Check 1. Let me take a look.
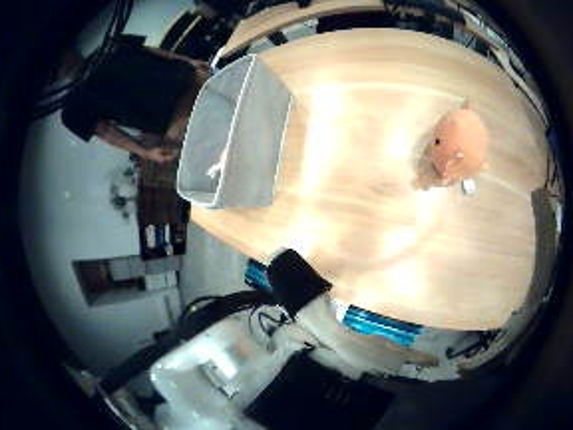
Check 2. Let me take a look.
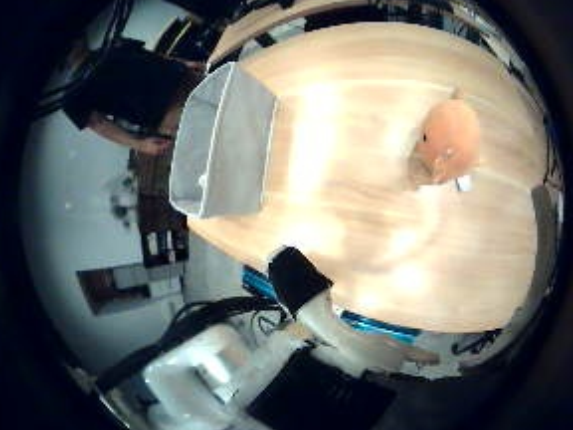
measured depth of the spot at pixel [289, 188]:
0.333m
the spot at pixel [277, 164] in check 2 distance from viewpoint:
0.346m
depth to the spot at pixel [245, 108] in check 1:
0.230m
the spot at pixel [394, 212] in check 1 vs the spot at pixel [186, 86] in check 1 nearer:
the spot at pixel [394, 212] in check 1
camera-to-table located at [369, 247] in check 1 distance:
0.266m
